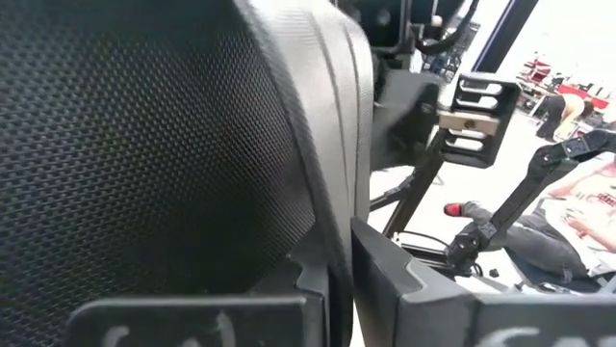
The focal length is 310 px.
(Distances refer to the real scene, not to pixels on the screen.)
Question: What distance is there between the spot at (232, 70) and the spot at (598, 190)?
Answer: Close to 203.2 centimetres.

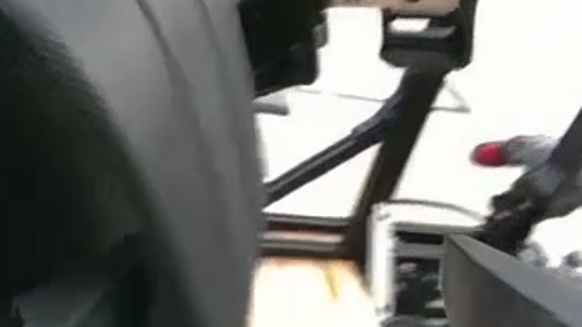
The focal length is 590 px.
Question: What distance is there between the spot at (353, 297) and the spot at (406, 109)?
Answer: Close to 25.4 centimetres.

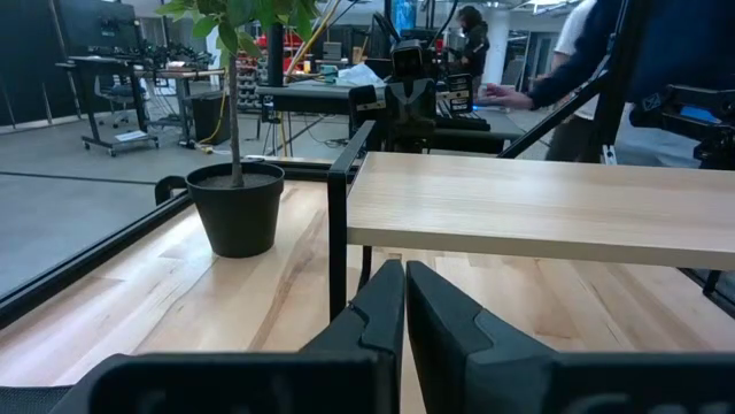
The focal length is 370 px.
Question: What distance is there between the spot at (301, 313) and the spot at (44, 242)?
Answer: Close to 241.0 centimetres.

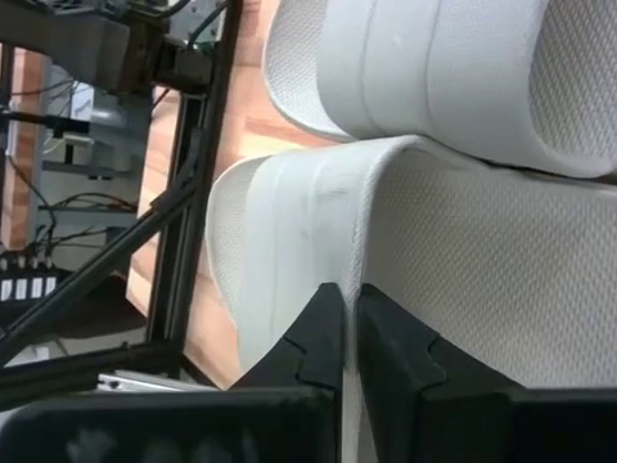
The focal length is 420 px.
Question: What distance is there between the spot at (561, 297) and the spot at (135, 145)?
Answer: Close to 254.6 centimetres.

